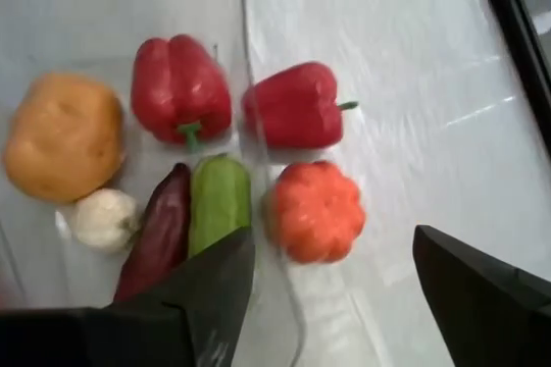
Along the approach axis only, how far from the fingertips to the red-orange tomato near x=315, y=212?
about 0.115 m
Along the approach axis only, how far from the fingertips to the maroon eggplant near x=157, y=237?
about 0.110 m
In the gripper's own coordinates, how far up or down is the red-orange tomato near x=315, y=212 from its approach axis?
0.043 m down
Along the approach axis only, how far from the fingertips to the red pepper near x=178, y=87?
about 0.137 m
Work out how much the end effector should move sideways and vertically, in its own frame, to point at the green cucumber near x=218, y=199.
0.071 m left, 0.037 m down
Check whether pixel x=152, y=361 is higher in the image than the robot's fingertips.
no
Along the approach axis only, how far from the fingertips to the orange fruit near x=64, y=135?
about 0.111 m
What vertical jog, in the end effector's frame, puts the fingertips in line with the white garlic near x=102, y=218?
0.044 m down
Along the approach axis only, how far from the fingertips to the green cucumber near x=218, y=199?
about 0.125 m
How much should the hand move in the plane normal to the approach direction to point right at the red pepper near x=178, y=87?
0.094 m left, 0.040 m up
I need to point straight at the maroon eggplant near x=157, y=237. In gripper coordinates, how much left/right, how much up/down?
0.112 m left, 0.060 m down
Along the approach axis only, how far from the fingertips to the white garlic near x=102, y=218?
about 0.107 m
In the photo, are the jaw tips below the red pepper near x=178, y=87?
yes
